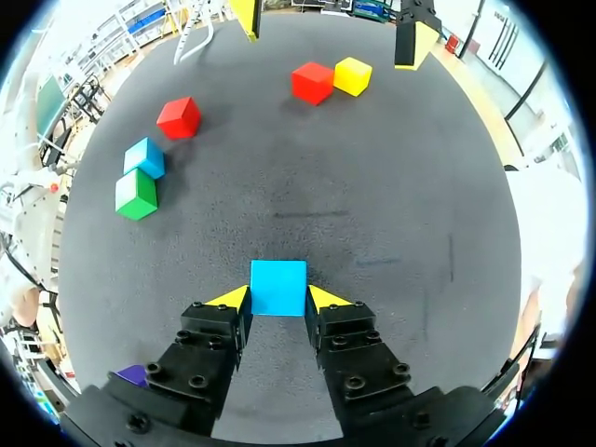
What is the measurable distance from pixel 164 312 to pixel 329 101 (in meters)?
0.24

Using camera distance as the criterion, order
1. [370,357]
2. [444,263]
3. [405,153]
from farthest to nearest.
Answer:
[405,153] → [444,263] → [370,357]

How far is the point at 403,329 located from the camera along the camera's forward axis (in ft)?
0.36

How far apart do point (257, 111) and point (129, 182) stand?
134 millimetres

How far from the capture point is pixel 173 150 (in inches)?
6.45

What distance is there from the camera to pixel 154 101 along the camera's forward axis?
195 mm

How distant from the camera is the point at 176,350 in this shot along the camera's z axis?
0.164 feet

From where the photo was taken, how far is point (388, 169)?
145mm

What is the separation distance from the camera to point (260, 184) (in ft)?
0.48

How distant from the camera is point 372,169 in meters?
0.15

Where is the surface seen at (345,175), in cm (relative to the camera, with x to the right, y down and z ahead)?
(4.6, -3.2, 14.5)

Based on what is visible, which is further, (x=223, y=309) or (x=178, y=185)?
(x=178, y=185)

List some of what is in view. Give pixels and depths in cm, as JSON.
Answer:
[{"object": "held blue cube", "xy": [277, 284], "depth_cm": 9.6}]

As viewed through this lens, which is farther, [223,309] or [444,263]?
[444,263]

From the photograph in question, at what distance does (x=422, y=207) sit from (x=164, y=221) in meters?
0.21

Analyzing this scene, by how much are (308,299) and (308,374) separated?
0.231 ft

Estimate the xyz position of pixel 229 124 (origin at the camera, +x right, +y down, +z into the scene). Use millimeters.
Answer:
(-53, -88, 167)

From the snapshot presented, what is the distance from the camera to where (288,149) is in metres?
0.15
